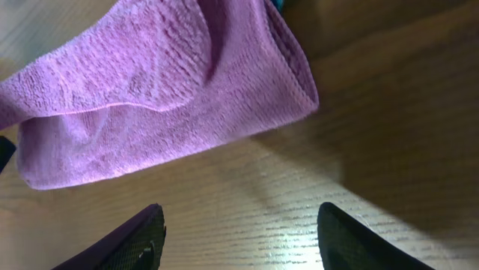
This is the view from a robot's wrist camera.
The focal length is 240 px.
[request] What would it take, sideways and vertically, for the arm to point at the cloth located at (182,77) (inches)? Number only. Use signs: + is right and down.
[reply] -1.2, -1.7
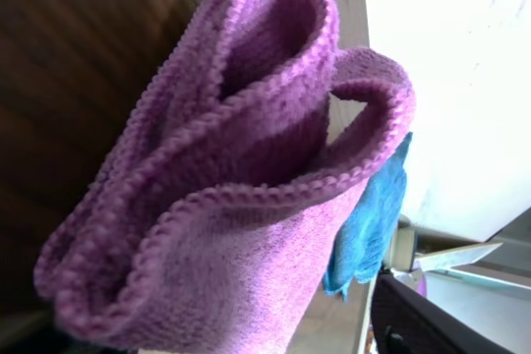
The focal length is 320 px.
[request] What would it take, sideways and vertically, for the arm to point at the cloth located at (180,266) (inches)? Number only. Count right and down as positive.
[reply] -0.6, -1.0
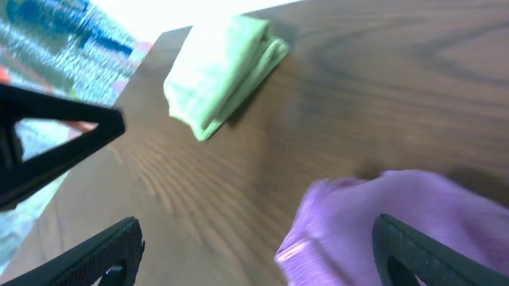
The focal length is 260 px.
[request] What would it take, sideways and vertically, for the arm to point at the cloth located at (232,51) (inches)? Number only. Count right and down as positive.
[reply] -1.0, -1.6
